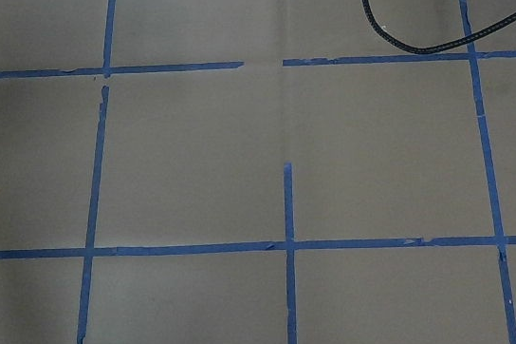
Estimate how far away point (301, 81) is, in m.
0.870
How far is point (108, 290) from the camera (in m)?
0.774
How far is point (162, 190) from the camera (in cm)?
82.4
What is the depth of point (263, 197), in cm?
80.9
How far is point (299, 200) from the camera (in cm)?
80.3
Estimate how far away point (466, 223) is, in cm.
78.5
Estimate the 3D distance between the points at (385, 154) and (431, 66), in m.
0.134
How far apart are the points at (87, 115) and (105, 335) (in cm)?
27.4
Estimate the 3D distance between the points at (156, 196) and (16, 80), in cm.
25.9
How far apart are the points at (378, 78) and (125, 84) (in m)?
0.336
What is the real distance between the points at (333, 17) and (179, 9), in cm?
21.4
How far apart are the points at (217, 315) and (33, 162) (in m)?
0.303
